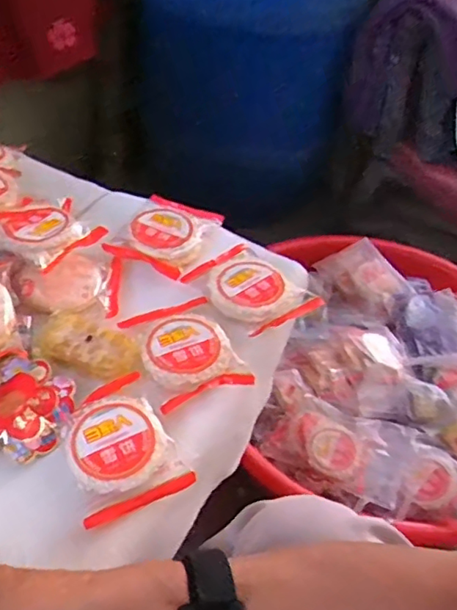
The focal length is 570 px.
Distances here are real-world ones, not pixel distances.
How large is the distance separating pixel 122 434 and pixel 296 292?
0.222 metres

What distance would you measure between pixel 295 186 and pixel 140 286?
1.054 meters

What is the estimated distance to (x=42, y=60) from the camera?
1.071 m

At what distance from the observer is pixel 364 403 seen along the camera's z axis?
33.85 inches

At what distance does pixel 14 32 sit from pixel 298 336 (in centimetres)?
73.1

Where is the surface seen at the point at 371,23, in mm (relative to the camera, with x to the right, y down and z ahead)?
(265, -524, 1138)

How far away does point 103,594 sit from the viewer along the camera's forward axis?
288mm

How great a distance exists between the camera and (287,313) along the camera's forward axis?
54.2 centimetres

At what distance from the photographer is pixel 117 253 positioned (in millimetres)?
574

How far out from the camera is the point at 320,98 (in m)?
1.312

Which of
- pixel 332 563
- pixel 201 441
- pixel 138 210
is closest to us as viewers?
pixel 332 563

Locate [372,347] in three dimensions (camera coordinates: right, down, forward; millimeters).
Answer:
(228, 70, 926)

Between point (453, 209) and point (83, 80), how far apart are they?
34.86 inches

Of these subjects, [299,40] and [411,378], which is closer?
[411,378]

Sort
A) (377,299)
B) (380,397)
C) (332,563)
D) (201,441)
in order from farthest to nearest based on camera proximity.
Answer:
1. (377,299)
2. (380,397)
3. (201,441)
4. (332,563)

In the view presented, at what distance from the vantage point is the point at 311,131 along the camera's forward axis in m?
1.381

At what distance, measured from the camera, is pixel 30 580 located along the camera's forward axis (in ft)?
0.982

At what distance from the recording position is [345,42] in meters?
1.191

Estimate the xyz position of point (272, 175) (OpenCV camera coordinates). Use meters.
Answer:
(0.113, -0.338, 1.554)

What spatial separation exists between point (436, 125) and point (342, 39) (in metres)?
0.253

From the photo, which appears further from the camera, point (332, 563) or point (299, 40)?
point (299, 40)

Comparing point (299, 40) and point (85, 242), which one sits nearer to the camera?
point (85, 242)

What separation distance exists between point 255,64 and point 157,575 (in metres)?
1.283
